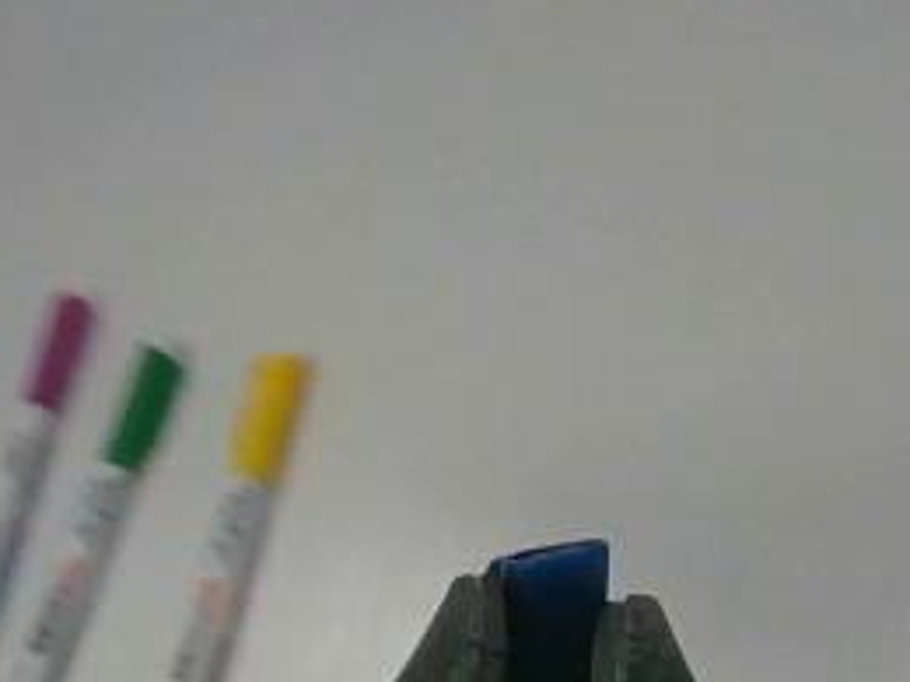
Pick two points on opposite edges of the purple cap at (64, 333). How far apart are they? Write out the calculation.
Real size: about 4.1 cm
Endpoints: (41, 407), (78, 294)
Apparent size = sqrt((78 - 41)^2 + (407 - 294)^2) = 119 px
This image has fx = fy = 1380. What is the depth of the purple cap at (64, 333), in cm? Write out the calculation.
Distance from the camera = focal length * real size / apparent size = 1380 * 4.1 / 119 = 47.5 cm
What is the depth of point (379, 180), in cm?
44.1
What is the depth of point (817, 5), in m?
0.402
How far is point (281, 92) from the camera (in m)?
0.480
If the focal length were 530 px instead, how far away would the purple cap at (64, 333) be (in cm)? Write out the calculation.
Distance from the camera = focal length * real size / apparent size = 530 * 4.1 / 119 = 18.3 cm
